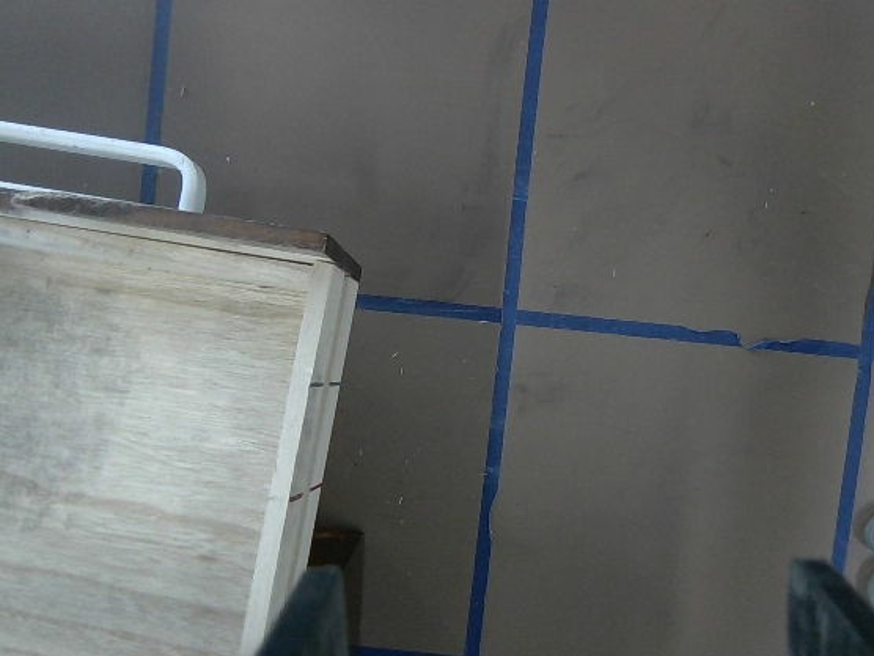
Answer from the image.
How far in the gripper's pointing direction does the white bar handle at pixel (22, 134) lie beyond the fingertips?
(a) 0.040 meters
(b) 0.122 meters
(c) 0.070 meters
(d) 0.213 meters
d
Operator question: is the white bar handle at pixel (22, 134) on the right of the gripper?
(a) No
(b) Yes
a
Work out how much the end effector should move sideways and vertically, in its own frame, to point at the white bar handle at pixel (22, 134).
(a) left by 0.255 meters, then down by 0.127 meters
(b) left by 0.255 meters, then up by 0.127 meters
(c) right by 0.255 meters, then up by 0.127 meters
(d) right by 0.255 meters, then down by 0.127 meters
b
